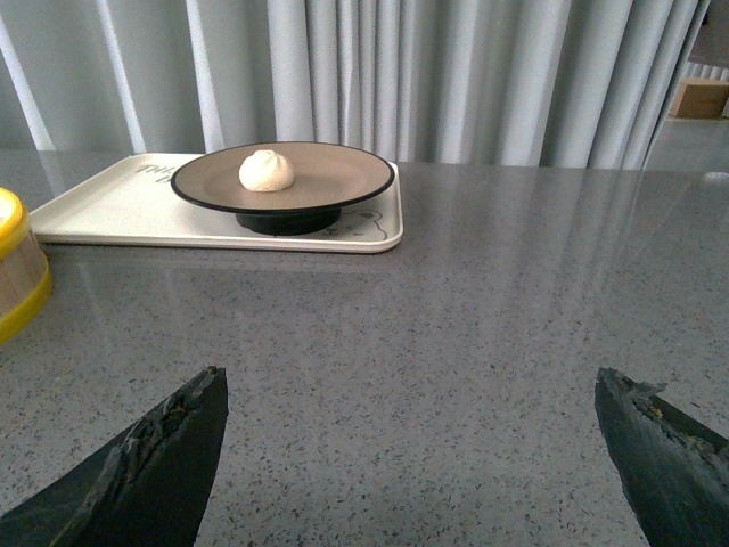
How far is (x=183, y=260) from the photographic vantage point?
0.41 metres

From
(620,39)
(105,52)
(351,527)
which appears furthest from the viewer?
(105,52)

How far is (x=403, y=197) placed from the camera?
55.7 cm

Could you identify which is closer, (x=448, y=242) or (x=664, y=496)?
(x=664, y=496)

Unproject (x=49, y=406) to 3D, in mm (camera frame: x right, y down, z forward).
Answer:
(-181, 73, 258)

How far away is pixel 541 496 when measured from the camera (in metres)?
0.21

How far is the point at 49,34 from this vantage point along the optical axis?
2.135 feet

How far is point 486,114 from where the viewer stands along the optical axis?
27.14 inches

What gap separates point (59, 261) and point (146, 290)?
0.357ft

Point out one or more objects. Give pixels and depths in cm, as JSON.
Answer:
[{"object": "grey speckled desk", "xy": [457, 329], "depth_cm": 32.8}]

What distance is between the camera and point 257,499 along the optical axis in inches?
8.30

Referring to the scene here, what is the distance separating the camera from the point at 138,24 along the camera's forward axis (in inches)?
24.05

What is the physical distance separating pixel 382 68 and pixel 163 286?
432 millimetres

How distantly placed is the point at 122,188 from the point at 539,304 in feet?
1.67

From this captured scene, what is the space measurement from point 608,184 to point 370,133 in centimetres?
34.5

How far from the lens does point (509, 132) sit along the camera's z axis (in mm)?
691

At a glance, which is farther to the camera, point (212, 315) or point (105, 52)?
point (105, 52)

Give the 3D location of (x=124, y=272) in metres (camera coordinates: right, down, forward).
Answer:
(-0.208, -0.005, 0.390)
